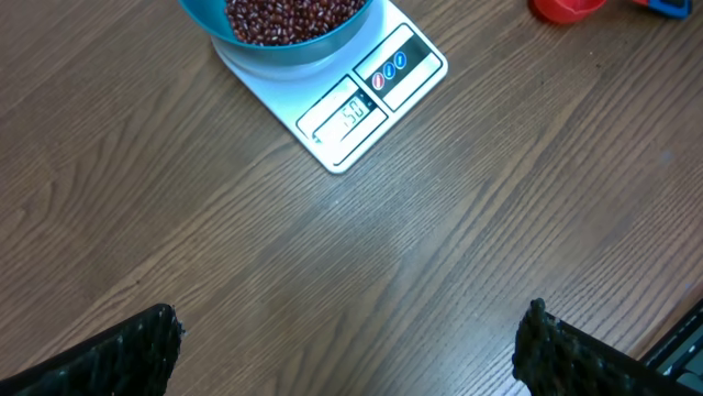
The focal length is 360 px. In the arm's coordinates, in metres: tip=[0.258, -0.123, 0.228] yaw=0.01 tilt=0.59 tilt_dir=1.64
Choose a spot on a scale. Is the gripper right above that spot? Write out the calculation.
Scale: at (337, 98)
Going straight down, the gripper lands at: (360, 270)
Gap right in the picture ~ -0.022 m
Gap up in the picture ~ 0.155 m
Picture right, in the arm's axes = (cos(yaw), sin(yaw)) = (cos(0.01), sin(0.01)) = (1.000, 0.010)
Picture up, in the arm's axes = (-sin(yaw), cos(yaw)) = (-0.010, 1.000)
Move = gap right * picture right + gap up * picture up = -0.022 * (1.000, 0.010) + 0.155 * (-0.010, 1.000) = (-0.024, 0.155) m
New position = tip + move = (0.258, -0.123) + (-0.024, 0.155) = (0.234, 0.032) m
Distance to move = sqrt((-0.024)**2 + 0.155**2) = 0.157 m
Lined up (within 0.02 m)? 0.157 >= 0.02, so no
